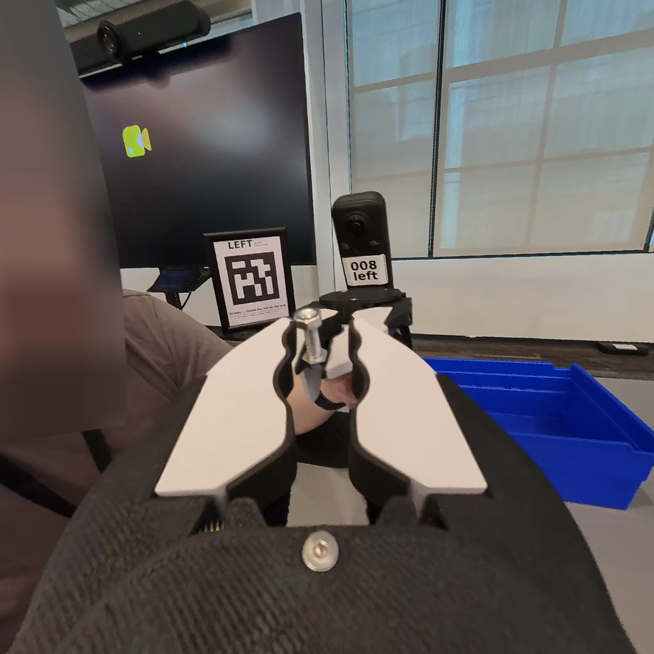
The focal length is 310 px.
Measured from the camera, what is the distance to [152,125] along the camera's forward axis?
155.8 cm

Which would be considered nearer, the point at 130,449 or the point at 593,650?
the point at 593,650

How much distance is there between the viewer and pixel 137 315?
393 mm

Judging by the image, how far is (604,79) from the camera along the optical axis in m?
2.19

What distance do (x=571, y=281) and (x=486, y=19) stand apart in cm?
200.9

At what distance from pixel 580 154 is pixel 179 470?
3.23m

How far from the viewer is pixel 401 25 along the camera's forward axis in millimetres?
2408

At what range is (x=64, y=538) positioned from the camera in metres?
0.05

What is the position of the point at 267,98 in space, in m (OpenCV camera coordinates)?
(-0.259, -0.975, 1.359)

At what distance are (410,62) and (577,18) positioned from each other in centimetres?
107.3

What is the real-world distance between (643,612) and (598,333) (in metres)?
3.02

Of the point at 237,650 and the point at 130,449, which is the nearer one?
the point at 237,650

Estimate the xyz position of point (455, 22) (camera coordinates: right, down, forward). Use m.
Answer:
(0.925, -2.195, 2.320)

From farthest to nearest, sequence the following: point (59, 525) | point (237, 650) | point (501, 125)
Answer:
point (501, 125) > point (59, 525) > point (237, 650)

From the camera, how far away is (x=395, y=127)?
2.62 meters

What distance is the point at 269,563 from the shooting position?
0.05 meters

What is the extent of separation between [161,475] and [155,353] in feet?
1.26

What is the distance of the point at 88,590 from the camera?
0.154 feet

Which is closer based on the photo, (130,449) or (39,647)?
(39,647)

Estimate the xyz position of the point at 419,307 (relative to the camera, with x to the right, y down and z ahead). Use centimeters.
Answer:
(86.0, -16.0, 288.6)

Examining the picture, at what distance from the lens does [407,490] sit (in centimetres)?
6.4

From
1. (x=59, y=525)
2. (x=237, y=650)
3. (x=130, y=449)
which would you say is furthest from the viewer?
(x=59, y=525)

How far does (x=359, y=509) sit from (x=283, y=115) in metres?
1.52
